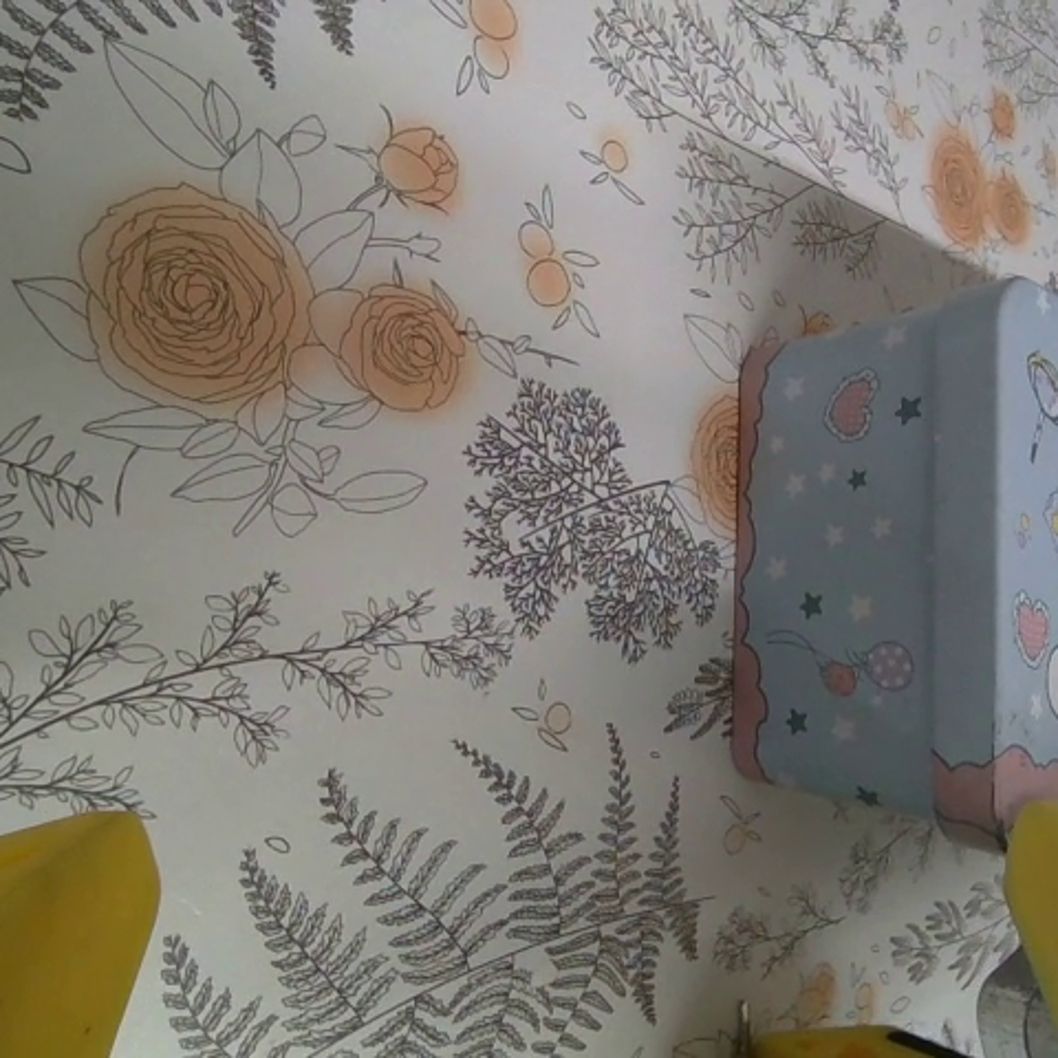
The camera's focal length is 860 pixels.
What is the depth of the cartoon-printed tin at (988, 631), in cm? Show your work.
True size ≈ 12.1 cm
Endpoints: (988, 285), (988, 845)
Size in pixels = 845 − 285 = 560 px
Depth = focal length × true size / size in pixels = 860 × 12.1 / 560 = 18.6 cm
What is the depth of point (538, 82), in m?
0.203
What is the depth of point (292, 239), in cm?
16.5
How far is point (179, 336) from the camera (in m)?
0.152
